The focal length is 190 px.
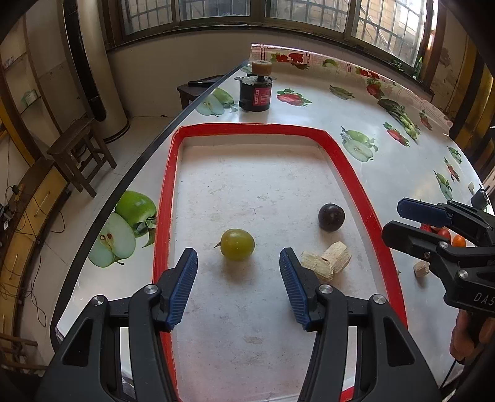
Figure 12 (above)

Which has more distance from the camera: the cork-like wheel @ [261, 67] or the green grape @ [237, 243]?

The cork-like wheel.

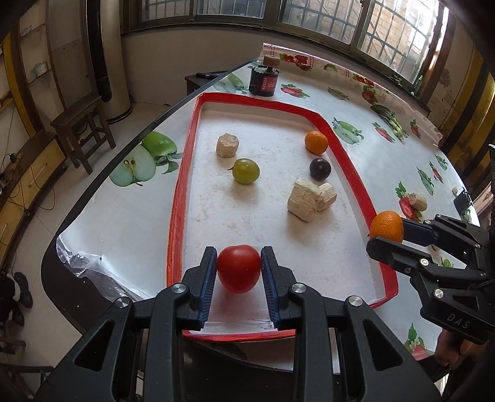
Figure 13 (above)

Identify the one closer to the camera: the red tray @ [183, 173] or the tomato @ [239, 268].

The tomato.

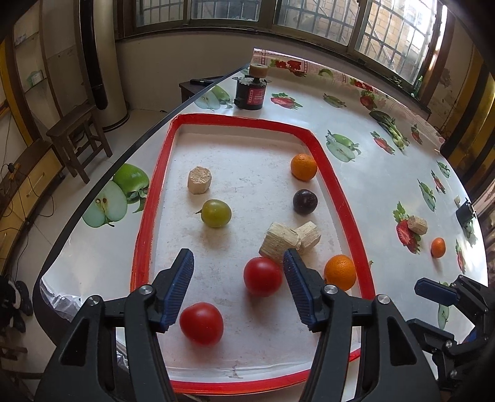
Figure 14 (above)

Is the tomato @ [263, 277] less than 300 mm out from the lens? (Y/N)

Y.

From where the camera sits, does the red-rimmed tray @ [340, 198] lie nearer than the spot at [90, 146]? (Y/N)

Y.

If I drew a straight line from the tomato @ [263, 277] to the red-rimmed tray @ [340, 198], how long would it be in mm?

138 mm.

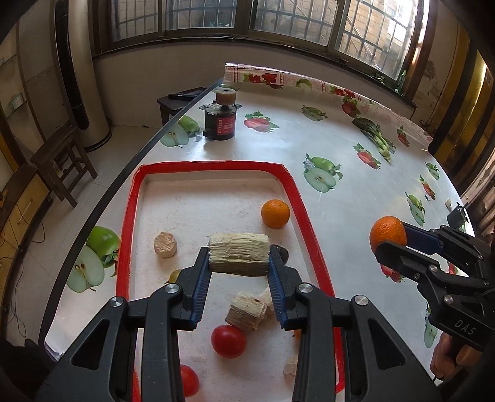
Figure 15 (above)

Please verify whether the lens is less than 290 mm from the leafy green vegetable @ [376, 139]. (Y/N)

N.

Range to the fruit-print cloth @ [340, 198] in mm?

279 mm.

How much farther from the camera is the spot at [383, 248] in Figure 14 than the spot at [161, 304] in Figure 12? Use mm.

124 mm.

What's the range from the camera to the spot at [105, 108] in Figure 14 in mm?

1290 mm.

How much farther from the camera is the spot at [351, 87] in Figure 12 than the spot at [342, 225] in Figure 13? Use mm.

238 mm.

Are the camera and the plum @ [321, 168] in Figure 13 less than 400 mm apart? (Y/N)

Y.

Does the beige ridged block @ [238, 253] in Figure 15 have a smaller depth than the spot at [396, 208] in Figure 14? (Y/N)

Y.

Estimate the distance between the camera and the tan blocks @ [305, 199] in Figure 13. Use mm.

164 mm.

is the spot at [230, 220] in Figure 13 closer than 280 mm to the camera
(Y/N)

Y.

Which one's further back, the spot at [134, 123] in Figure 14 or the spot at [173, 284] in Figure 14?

The spot at [134, 123] in Figure 14.

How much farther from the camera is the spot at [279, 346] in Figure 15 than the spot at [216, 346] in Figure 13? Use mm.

39 mm.

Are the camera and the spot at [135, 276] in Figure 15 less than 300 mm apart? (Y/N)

Y.

